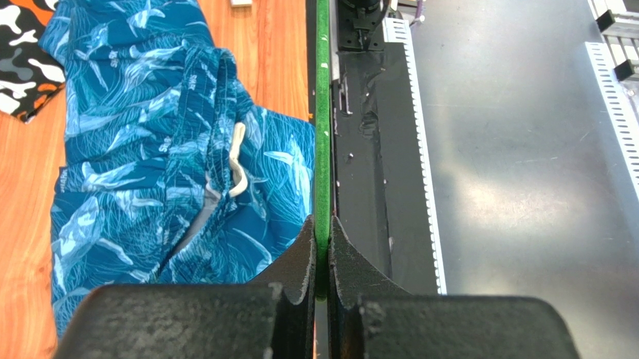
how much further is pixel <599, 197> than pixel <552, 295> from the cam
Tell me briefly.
6.3cm, approximately.
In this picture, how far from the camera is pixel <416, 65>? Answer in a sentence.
It's about 50.1cm away.
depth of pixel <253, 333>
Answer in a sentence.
The camera is 3.1cm from pixel <253, 333>.
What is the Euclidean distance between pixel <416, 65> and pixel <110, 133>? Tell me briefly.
Somewhere around 41.6cm.
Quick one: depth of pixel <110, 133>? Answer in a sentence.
I'd estimate 36.4cm.
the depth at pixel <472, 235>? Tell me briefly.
Roughly 42.3cm from the viewpoint.
